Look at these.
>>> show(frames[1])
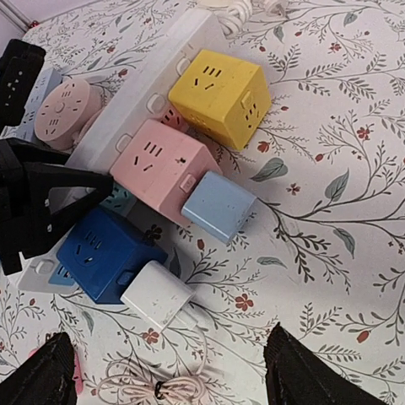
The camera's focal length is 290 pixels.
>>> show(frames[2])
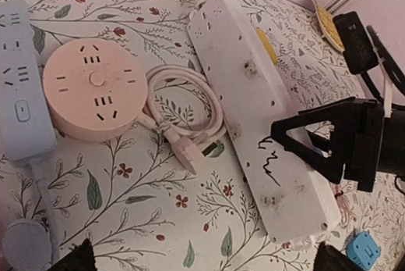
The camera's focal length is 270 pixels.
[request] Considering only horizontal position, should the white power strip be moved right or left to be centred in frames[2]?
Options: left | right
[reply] left
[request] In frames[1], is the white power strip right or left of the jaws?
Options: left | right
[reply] left
